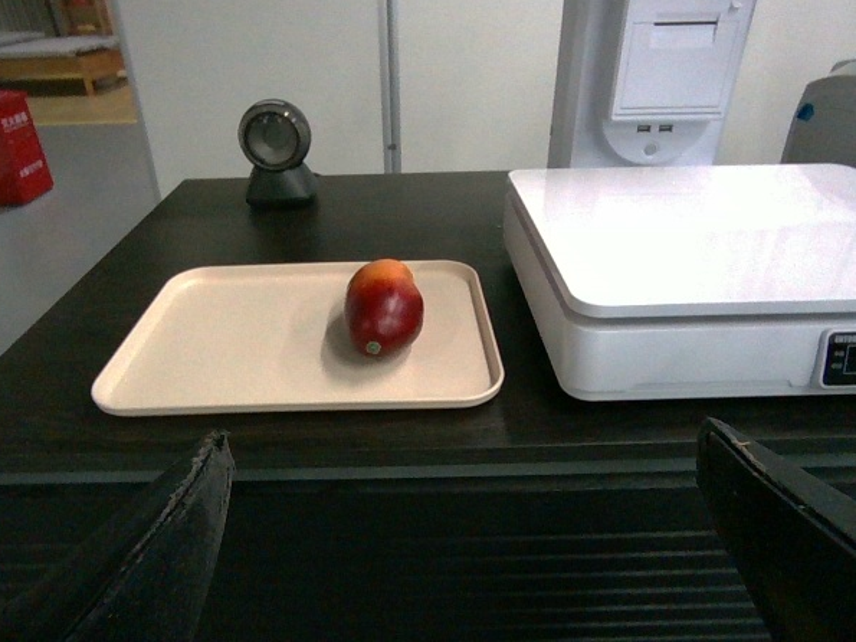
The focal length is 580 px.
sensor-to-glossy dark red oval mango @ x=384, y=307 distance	441mm.
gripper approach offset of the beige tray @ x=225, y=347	325mm.
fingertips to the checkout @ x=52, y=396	440mm.
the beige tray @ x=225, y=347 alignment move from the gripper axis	161mm left, then 204mm down.
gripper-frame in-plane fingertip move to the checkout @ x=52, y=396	279mm left, then 209mm down.
